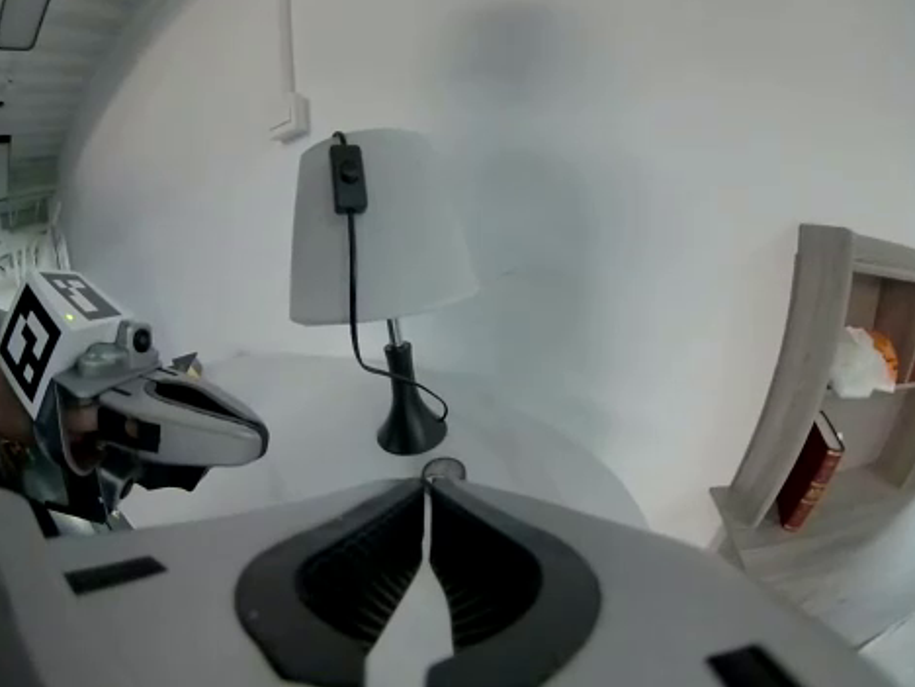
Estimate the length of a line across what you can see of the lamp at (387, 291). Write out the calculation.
True size ≈ 16.6 cm
Endpoints: (292, 288), (470, 295)
Size in the image = √((470 - 292)² + (295 - 288)²) = 178 px
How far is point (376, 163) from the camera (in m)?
0.225
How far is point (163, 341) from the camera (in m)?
1.097
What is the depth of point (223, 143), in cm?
64.2
